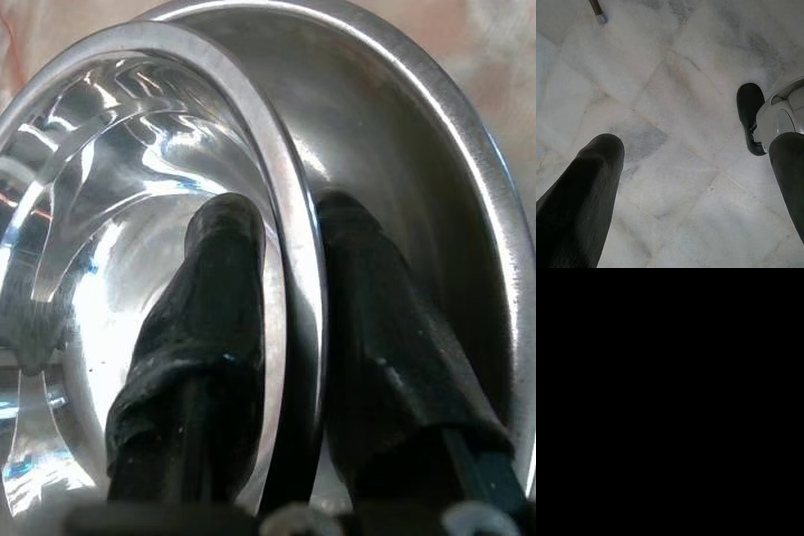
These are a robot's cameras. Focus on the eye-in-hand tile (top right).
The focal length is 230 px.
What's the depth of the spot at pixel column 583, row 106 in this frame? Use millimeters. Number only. 657
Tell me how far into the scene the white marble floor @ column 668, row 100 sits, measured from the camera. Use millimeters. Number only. 610
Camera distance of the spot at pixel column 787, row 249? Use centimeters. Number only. 61.3
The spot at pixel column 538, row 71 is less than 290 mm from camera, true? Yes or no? no
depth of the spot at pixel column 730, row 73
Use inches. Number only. 22.4
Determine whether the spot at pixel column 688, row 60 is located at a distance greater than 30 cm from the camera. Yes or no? yes
